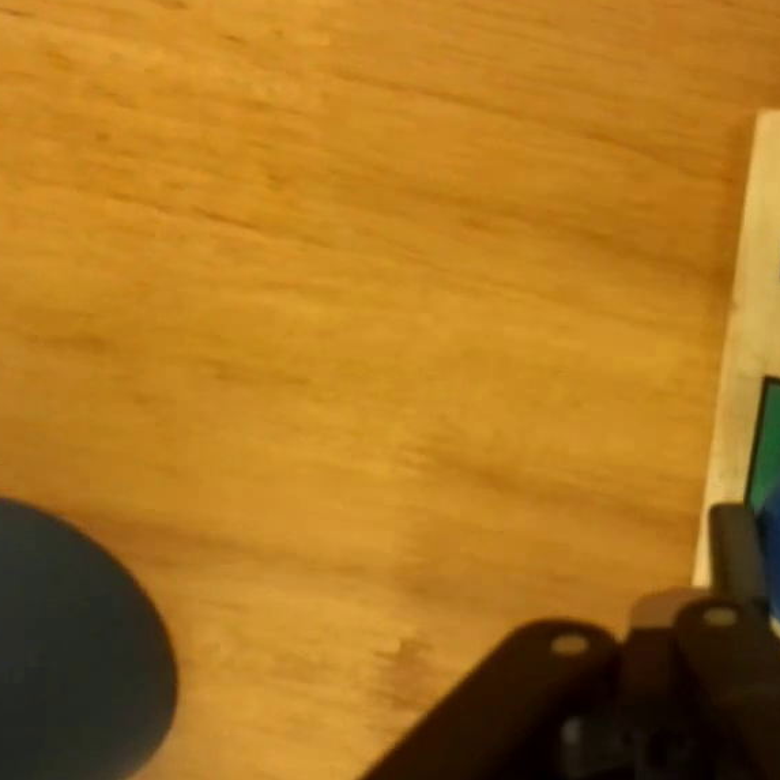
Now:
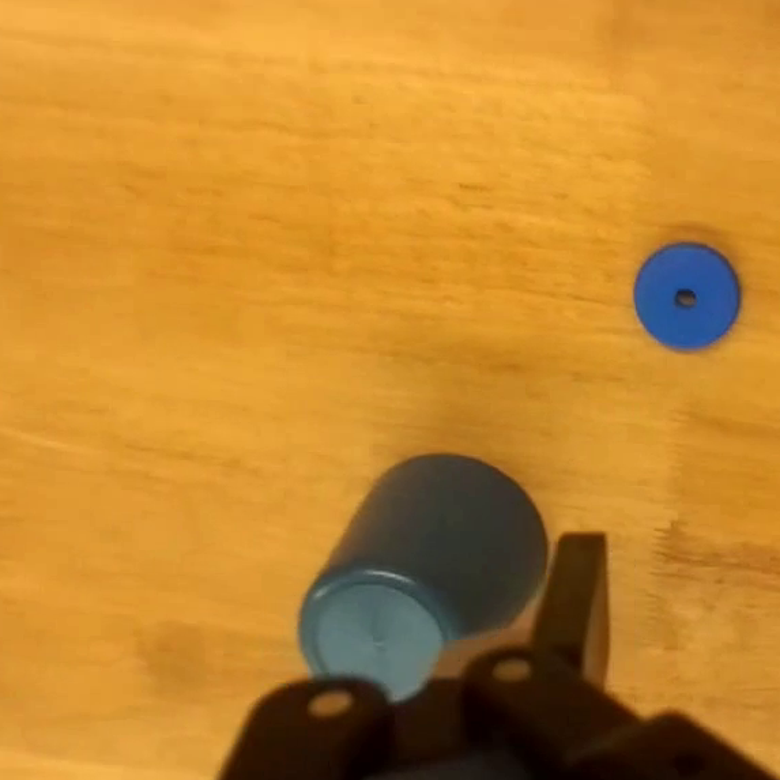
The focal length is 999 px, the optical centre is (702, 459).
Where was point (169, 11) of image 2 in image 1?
out of view
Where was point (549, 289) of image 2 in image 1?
[157, 193]
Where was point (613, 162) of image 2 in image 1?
out of view
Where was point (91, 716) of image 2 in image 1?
out of view
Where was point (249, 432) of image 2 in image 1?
out of view
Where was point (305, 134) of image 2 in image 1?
out of view
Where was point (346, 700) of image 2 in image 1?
on the gripper
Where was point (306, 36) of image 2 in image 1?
out of view
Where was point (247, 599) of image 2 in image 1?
out of view
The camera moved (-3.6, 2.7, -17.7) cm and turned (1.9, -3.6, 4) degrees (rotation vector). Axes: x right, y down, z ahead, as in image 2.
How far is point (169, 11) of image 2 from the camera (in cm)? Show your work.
Match in image 1: out of view, so can't triangulate
Estimated depth: about 34.9 cm
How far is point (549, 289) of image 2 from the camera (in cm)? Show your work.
Match in image 1: (157, 193)
Lens distortion: small
With the camera's turn undone = (157, 193) rotated by (-1.9, 3.6, -4) degrees = (224, 271)
Parallax in x = 224 - 549 = -325 px
Pixels from centre = 224 - 702 = -478 px
Depth = (focal length * move right - pixels from centre * move ahead) / parallax = (999 * (-3.6) - (-478) * (-17.7)) / (-325) = (-3596.4 - 8460.6) / (-325) = -12057 / (-325) = 37.1 cm
